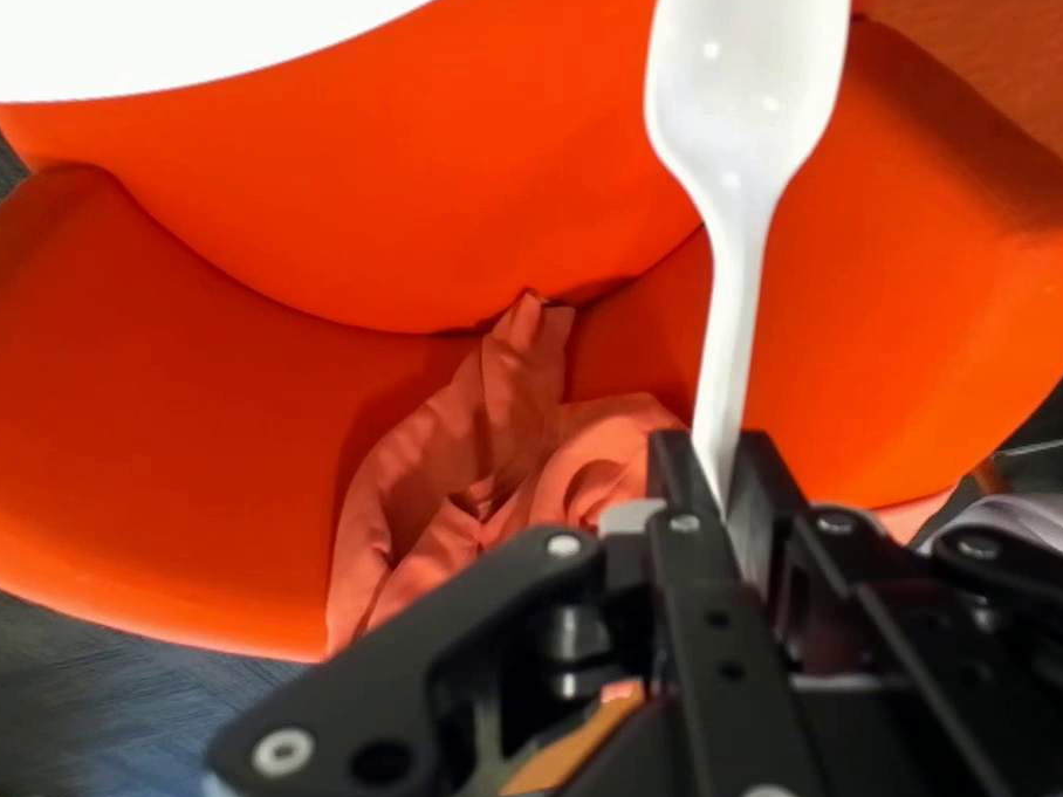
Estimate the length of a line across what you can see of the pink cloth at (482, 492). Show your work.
Actual size ≈ 35.0 cm
Opposite edges: (327, 643), (577, 401)
Size in pixels = √((577 - 327)² + (643 - 401)²) = 348 px
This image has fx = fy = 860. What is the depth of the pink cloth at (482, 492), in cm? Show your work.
Distance = focal length · actual size / size in pixels = 860 · 35.0 / 348 = 86.5 cm
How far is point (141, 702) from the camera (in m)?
2.906
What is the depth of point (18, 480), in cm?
66.8
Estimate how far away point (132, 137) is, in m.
0.784
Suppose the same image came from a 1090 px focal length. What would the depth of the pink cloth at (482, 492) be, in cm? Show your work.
Distance = focal length · actual size / size in pixels = 1090 · 35.0 / 348 = 109.6 cm
